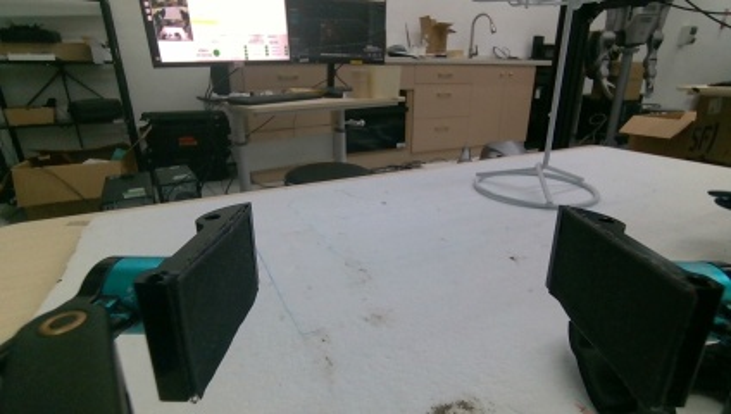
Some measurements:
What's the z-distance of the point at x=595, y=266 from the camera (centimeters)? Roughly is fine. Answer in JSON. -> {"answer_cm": 8}
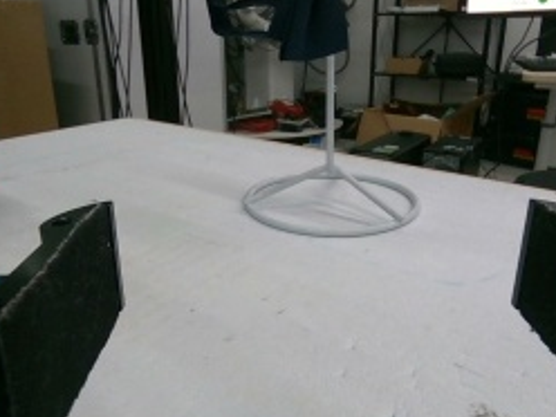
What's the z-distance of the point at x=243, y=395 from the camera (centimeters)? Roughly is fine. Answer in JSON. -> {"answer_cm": 19}
